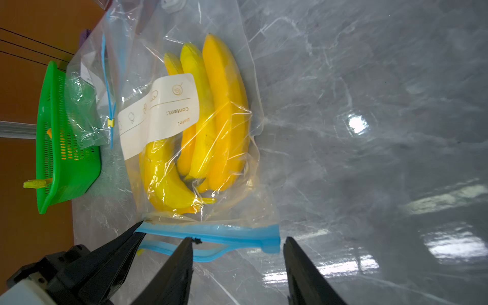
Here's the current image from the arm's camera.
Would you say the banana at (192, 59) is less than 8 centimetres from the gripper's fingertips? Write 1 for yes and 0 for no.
0
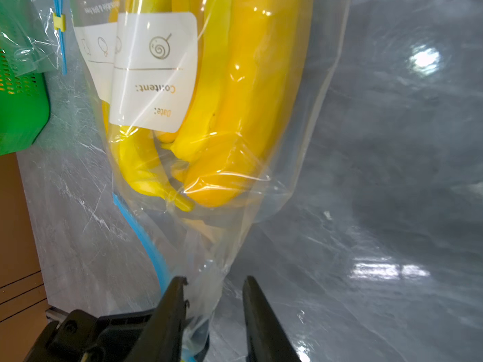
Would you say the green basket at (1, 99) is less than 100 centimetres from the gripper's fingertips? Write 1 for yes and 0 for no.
1
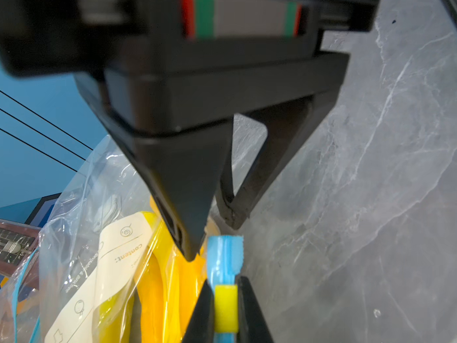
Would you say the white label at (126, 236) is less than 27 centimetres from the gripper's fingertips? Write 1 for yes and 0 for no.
1
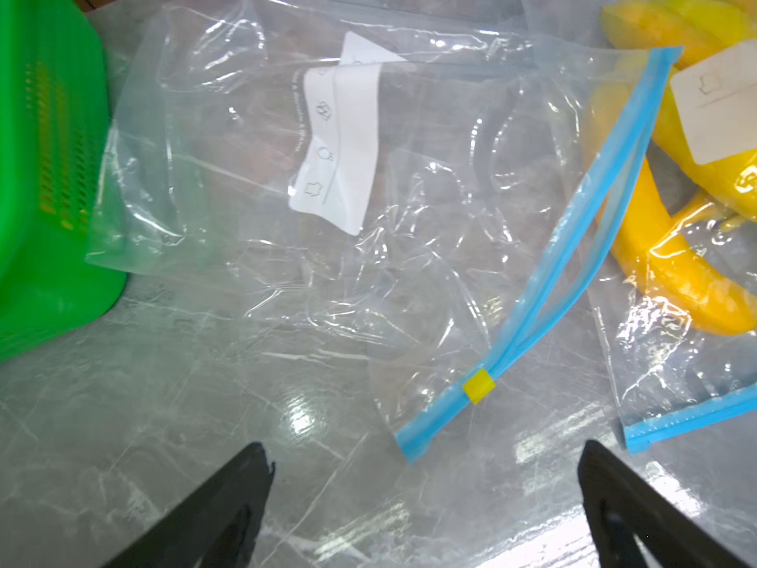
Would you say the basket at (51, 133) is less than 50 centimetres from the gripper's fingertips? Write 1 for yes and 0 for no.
1
